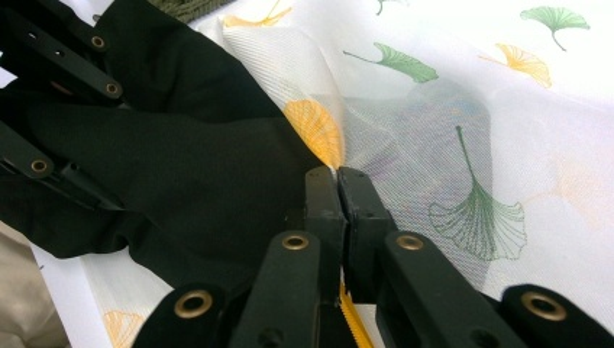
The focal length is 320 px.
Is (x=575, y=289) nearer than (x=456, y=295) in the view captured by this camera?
No

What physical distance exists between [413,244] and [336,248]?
0.72 inches

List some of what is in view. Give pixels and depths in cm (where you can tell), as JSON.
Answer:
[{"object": "leaf-print cloth", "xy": [469, 109]}, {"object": "black cloth", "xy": [180, 166], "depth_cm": 14.6}]

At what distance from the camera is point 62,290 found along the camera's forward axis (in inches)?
7.44

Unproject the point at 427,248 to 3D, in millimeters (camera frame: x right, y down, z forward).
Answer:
(27, 16, 69)

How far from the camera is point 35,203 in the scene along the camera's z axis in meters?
0.147

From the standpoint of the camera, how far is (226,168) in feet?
0.499

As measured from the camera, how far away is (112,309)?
185 mm

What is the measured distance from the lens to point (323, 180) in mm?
96

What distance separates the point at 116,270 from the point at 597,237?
30.1 centimetres

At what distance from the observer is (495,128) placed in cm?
22.1

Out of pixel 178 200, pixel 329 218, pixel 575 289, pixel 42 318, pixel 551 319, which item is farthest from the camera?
pixel 42 318

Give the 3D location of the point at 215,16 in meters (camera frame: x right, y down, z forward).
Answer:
(-0.081, -0.138, 0.276)

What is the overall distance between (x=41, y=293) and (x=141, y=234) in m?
0.197

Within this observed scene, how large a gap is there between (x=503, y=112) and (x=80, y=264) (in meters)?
0.303

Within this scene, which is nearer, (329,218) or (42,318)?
(329,218)

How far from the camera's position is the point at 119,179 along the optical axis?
0.477 feet

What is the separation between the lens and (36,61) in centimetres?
14.1
